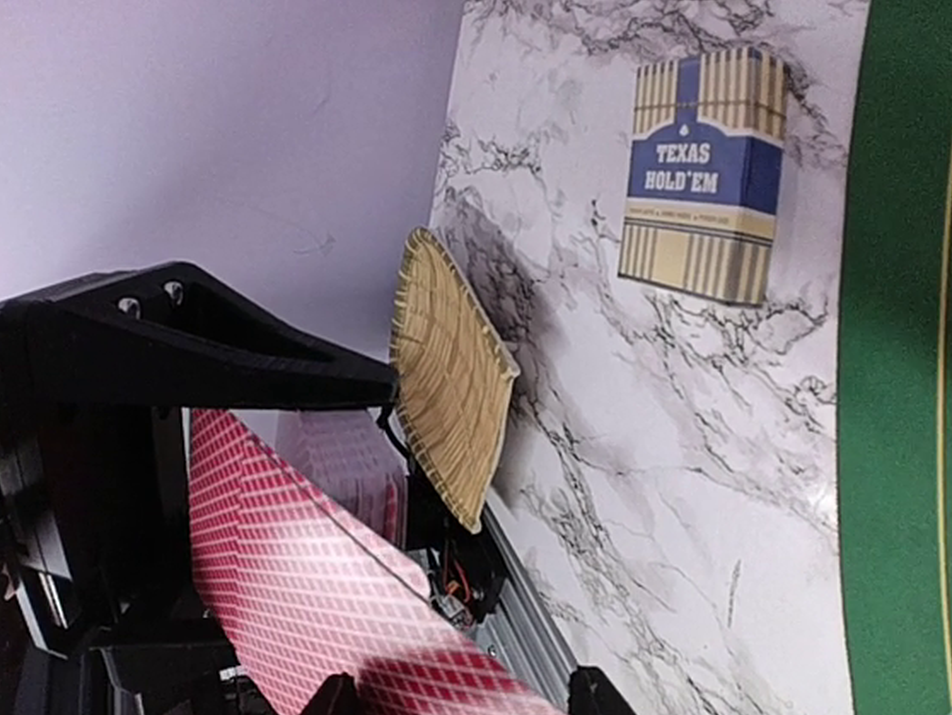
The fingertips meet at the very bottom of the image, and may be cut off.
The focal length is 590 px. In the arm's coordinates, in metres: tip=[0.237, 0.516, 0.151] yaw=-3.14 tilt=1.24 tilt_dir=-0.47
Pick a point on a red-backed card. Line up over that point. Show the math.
Red-backed card: at (323, 601)
Going straight down, the gripper lands at: (875, 567)
Error right in the picture ≈ -0.009 m
Error up in the picture ≈ 0.019 m (measured in the arm's xy plane; from this camera angle, the point appears below the landing spot)
Picture right, in the arm's axes = (cos(yaw), sin(yaw)) = (cos(-3.14), sin(-3.14)) = (-1.000, -0.002)
Picture up, in the arm's axes = (-sin(yaw), cos(yaw)) = (0.002, -1.000)
Move = error right × picture right + error up × picture up = -0.009 × (-1.000, -0.002) + 0.019 × (0.002, -1.000) = (0.009, -0.019) m
Goal = tip + move = (0.237, 0.516) + (0.009, -0.019) = (0.246, 0.497) m
Distance to move = √(0.009² + (-0.019)²) = 0.021 m
Lined up before the move (within 0.02 m)? 0.021 ≥ 0.02, so no
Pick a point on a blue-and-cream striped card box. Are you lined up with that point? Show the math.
Blue-and-cream striped card box: at (708, 120)
Going straight down, the gripper lands at: (875, 567)
Error right in the picture ≈ -0.048 m
Error up in the picture ≈ 0.148 m
Picture right, in the arm's axes = (cos(yaw), sin(yaw)) = (cos(-3.14), sin(-3.14)) = (-1.000, -0.002)
Picture up, in the arm's axes = (-sin(yaw), cos(yaw)) = (0.002, -1.000)
Move = error right × picture right + error up × picture up = -0.048 × (-1.000, -0.002) + 0.148 × (0.002, -1.000) = (0.048, -0.148) m
Goal = tip + move = (0.237, 0.516) + (0.048, -0.148) = (0.285, 0.368) m
Distance to move = √(0.048² + (-0.148)²) = 0.156 m
Lined up (within 0.02 m)? 0.156 ≥ 0.02, so no
